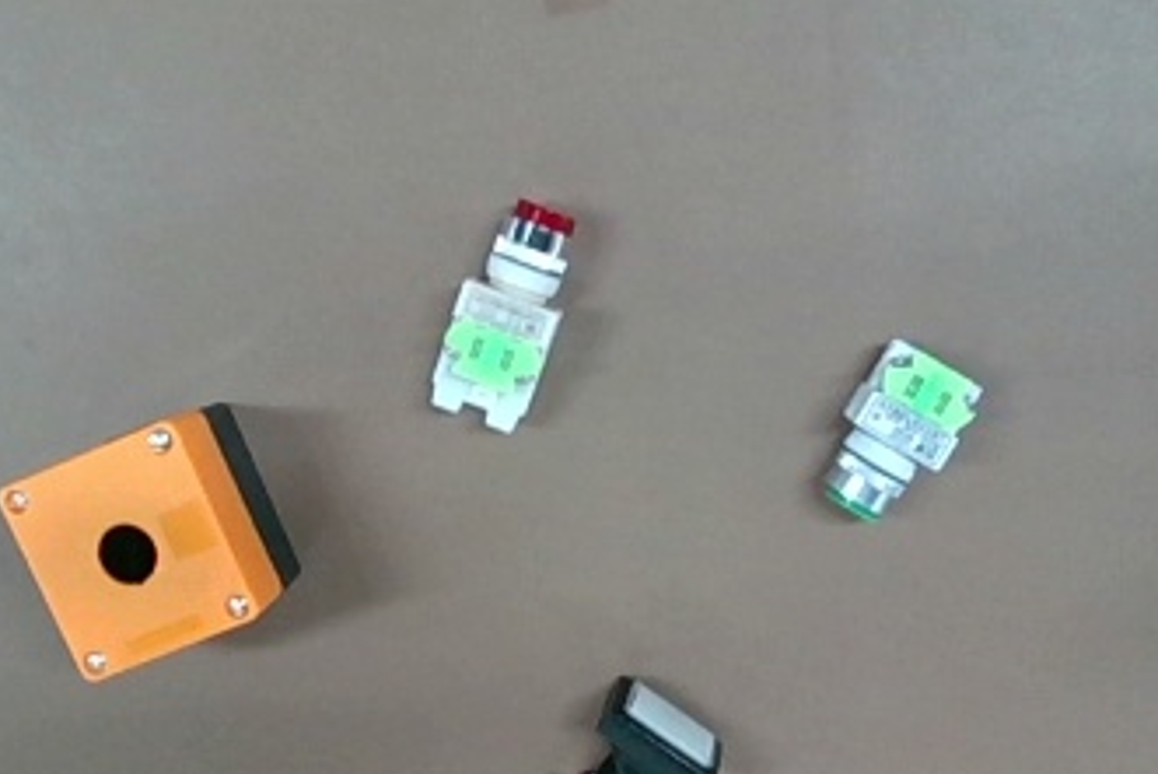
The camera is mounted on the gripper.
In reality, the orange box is ninety millimetres wide.
